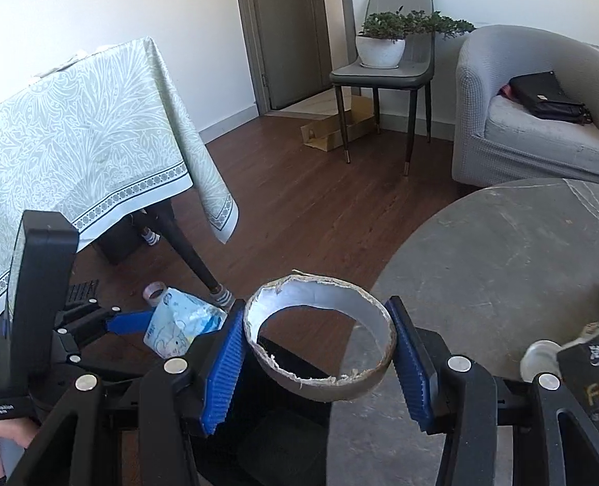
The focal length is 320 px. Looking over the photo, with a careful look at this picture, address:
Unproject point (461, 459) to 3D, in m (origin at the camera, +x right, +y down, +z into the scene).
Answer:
(0.029, 0.042, 0.044)

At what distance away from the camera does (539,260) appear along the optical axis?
0.196 m

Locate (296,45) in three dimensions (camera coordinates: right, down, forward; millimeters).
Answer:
(-39, -1565, 2182)

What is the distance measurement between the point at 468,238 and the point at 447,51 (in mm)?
1436

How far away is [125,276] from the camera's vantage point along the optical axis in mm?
1060

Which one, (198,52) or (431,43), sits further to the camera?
(198,52)

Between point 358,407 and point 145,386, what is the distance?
119mm

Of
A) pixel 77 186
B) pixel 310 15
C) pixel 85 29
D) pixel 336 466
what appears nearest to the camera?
pixel 336 466

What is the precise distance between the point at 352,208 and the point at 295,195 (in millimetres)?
257

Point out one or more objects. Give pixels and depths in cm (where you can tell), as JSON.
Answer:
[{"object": "black bin", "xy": [265, 456], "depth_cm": 54.9}, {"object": "round grey table", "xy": [524, 266], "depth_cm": 19.6}, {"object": "grey cardboard tape ring", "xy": [317, 337]}]

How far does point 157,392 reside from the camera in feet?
0.212

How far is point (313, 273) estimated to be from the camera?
37.41 inches

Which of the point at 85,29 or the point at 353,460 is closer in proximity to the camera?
the point at 353,460

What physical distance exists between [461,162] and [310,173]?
688 mm

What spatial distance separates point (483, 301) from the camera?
183 mm

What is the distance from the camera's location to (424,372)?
0.073 meters

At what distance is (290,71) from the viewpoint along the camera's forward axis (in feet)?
7.406

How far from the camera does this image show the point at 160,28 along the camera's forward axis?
1.424 m
